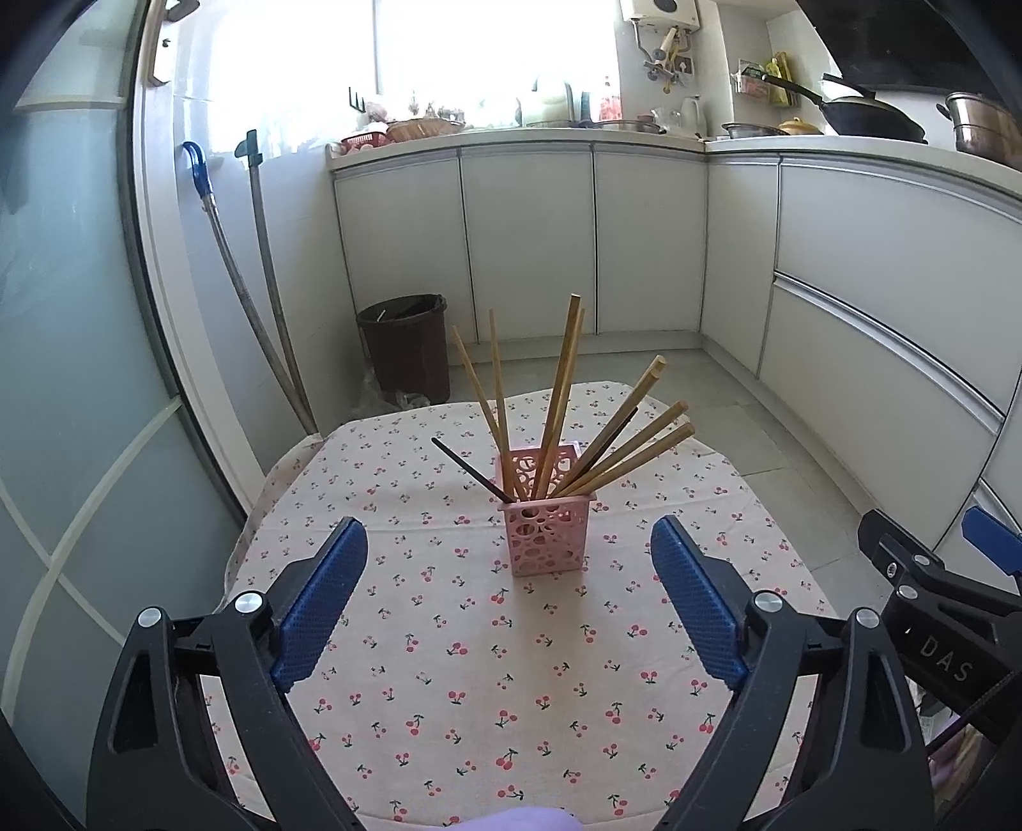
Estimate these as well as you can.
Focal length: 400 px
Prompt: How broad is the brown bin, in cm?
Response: 22.1

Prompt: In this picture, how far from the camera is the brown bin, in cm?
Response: 99.5

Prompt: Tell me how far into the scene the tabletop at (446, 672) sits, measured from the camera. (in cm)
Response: 27.0

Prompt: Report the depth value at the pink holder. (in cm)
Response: 31.7

